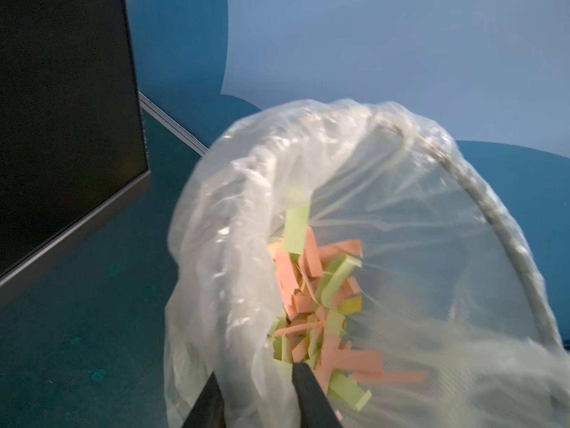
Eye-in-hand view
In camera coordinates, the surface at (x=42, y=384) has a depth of twenty-one centimetres.
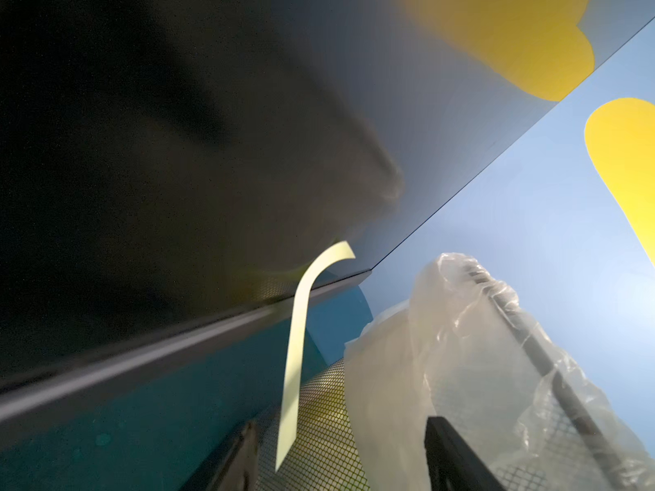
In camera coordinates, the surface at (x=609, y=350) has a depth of thirty-eight centimetres.
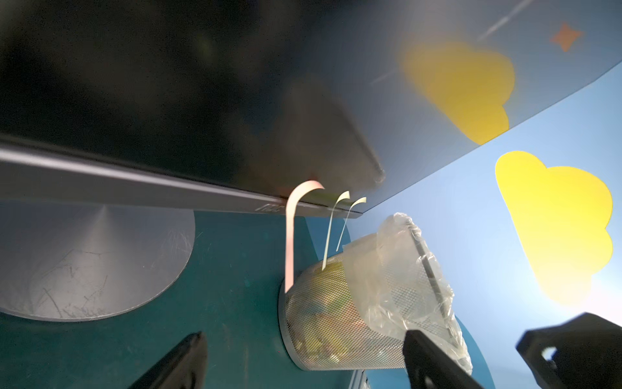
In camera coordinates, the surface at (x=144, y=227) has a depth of twenty-four centimetres.
